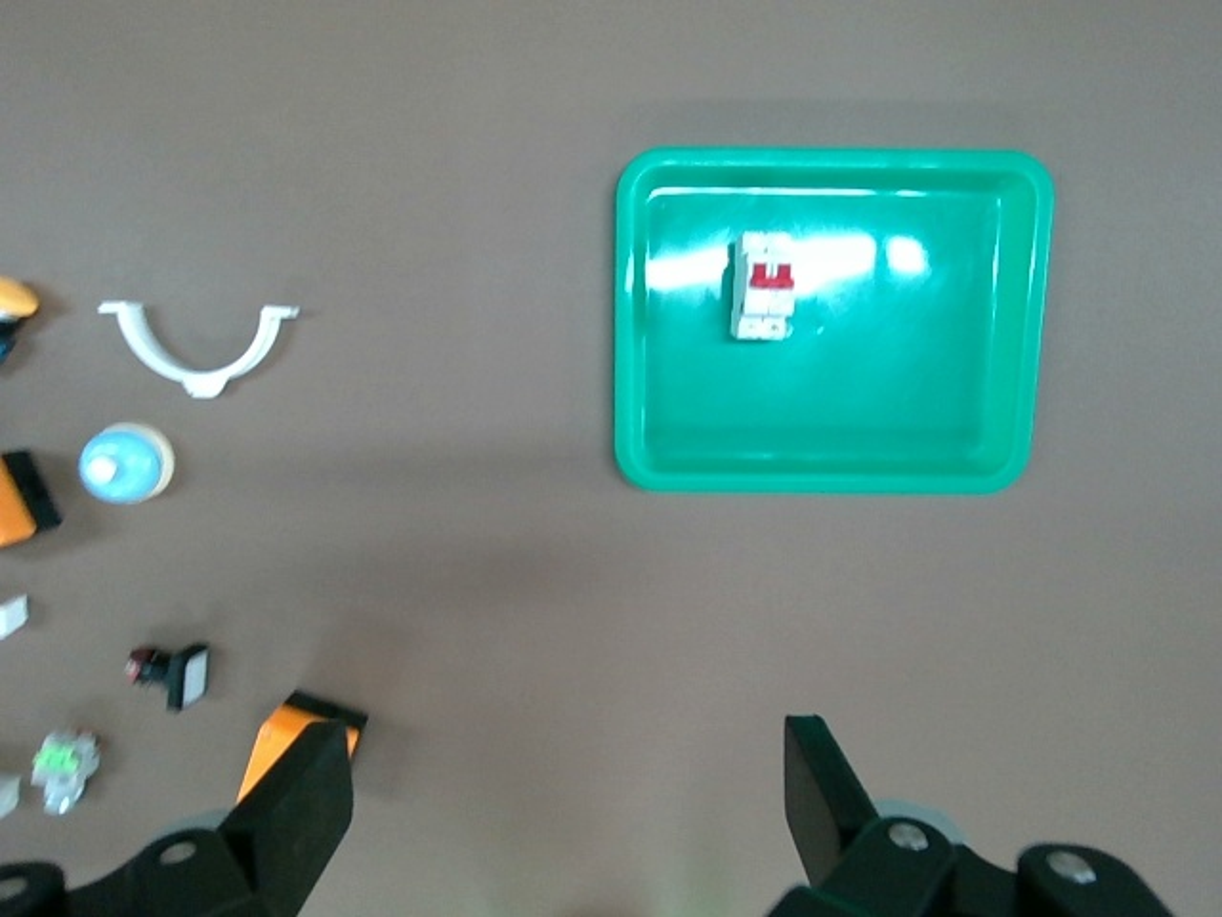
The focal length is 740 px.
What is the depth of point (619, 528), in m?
0.628
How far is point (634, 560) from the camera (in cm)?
63.2
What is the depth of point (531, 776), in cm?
66.6
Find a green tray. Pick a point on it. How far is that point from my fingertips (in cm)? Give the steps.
Where the fingertips would meet: at (566, 730), depth ≈ 16.4 cm
Green tray: at (898, 390), depth ≈ 60.7 cm
Forward = object depth - fingertip depth = 60.7 - 16.4 = 44.3 cm
Right of the fingertips ≈ 24.4 cm
Down from the fingertips ≈ -11.8 cm
Total distance = sqrt(forward^2 + right^2 + down^2) = sqrt(44.3^2 + 24.4^2 + (-11.8)^2) = 51.9 cm
